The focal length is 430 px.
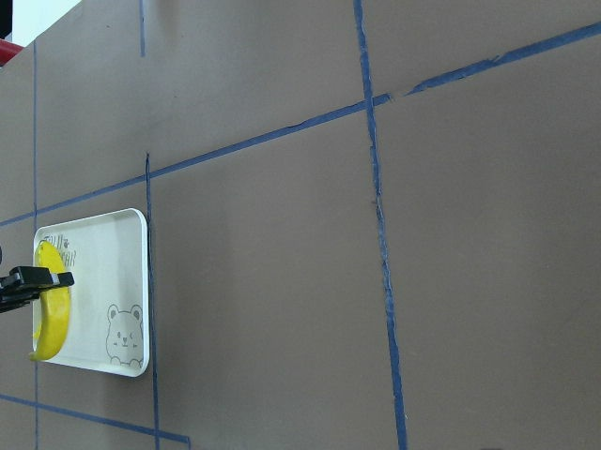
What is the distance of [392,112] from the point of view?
1.499 ft

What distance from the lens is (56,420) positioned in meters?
0.83

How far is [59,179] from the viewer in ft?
2.89

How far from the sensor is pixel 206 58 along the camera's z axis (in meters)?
0.64

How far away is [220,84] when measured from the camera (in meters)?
0.61

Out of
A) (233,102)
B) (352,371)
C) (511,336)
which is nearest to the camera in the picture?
(511,336)

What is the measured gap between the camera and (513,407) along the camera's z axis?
37.5cm

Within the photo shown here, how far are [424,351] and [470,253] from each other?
105mm

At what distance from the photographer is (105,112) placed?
2.590 ft

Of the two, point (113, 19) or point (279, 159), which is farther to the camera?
point (113, 19)

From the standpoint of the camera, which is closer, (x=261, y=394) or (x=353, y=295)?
(x=353, y=295)

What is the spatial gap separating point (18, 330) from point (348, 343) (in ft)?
2.75

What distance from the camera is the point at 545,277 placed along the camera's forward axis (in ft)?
1.20

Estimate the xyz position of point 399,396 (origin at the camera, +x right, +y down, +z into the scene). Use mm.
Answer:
(98, 174, 436)

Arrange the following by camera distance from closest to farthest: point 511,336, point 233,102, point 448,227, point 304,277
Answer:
1. point 511,336
2. point 448,227
3. point 304,277
4. point 233,102

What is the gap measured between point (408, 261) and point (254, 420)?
0.29 m

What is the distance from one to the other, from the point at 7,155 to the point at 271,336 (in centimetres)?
89.6

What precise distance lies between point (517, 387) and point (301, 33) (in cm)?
44.9

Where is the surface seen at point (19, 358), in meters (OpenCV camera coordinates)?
(-0.617, 0.296, 0.944)

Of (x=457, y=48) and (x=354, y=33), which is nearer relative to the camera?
(x=457, y=48)

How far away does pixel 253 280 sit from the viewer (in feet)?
1.84

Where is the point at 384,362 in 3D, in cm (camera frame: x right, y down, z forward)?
(8.5, 14.3, 44.7)

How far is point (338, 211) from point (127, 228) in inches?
16.13
